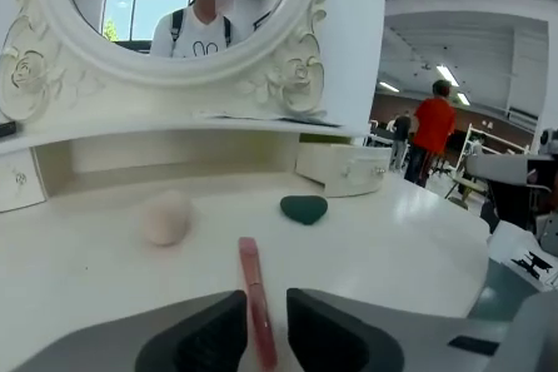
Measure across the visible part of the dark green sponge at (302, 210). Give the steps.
Actual span ~ 5.7 cm
Opposite edges: (280, 210), (327, 210)
Span in pixels = 327 - 280 = 47 px
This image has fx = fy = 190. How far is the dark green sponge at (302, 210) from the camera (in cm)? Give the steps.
Distance from the camera = focal length * actual span / span in pixels = 190 * 5.7 / 47 = 23.0 cm
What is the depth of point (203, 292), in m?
0.13
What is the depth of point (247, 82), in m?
0.33
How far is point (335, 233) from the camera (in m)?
0.19
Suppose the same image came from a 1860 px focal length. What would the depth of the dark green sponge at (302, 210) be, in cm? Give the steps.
Distance from the camera = focal length * actual span / span in pixels = 1860 * 5.7 / 47 = 225.6 cm
